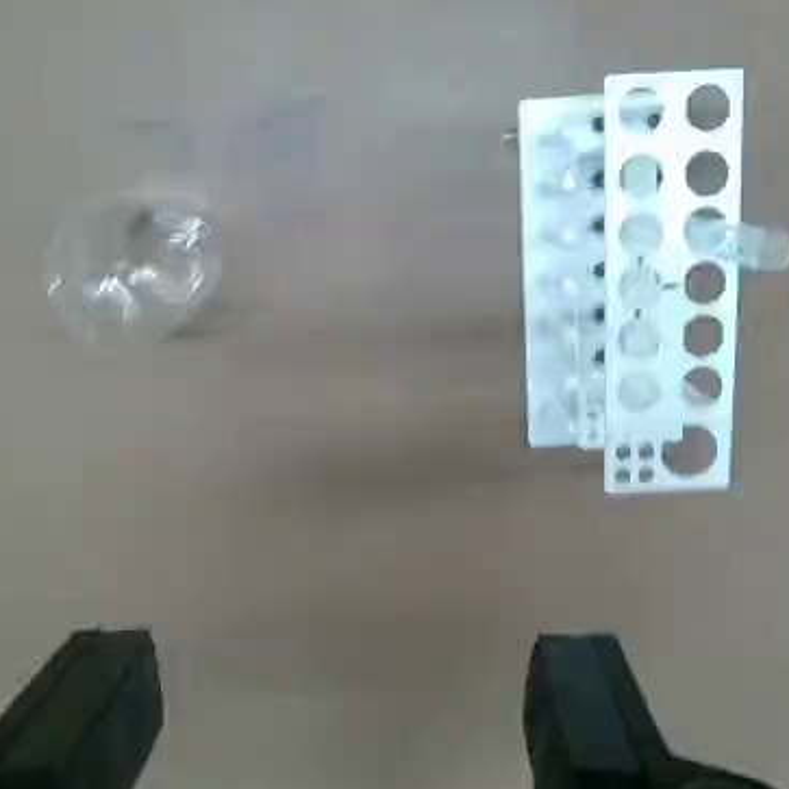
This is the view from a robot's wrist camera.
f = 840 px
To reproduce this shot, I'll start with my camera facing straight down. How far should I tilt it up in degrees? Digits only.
13
